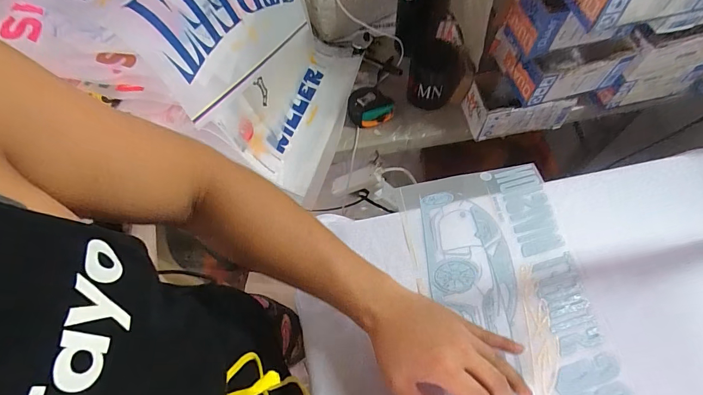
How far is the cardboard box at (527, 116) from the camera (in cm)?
64.1
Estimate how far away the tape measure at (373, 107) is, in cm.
67.8
